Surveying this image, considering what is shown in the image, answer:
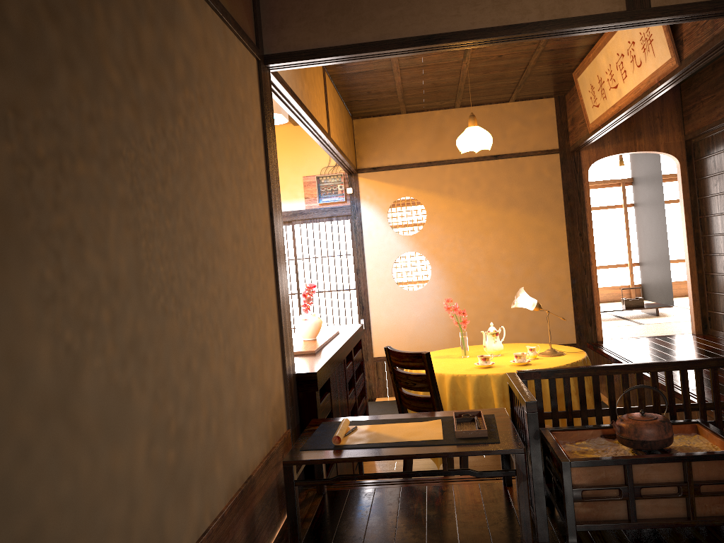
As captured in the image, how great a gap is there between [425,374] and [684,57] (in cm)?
237

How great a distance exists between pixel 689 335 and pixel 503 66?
3.44m

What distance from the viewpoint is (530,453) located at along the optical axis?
222 centimetres

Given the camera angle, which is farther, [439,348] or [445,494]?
[439,348]

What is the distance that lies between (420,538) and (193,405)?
3.55 ft

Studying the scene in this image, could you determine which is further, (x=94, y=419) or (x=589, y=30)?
(x=589, y=30)

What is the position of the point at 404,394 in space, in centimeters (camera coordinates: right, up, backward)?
(25, -83, -369)

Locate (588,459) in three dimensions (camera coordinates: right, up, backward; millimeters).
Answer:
(776, -707, -2146)

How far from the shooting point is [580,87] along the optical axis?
5630mm

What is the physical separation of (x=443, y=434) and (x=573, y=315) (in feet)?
14.8

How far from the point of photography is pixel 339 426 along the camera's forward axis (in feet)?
8.49

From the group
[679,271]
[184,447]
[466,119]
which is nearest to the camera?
[184,447]

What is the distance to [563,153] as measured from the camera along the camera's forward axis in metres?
6.58

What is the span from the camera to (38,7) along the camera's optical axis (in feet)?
3.94

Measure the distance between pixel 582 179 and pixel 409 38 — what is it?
4253 millimetres

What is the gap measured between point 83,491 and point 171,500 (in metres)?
0.42

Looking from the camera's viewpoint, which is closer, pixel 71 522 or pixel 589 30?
pixel 71 522

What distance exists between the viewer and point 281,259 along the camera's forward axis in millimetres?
2949

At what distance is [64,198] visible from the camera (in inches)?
48.5

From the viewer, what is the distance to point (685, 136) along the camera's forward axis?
6428mm

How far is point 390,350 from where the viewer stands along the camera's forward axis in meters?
3.72

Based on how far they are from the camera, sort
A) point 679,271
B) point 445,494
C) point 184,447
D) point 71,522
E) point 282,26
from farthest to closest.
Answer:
point 679,271 → point 282,26 → point 445,494 → point 184,447 → point 71,522

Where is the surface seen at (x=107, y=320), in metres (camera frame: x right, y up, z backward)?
(-0.55, -0.15, -1.36)
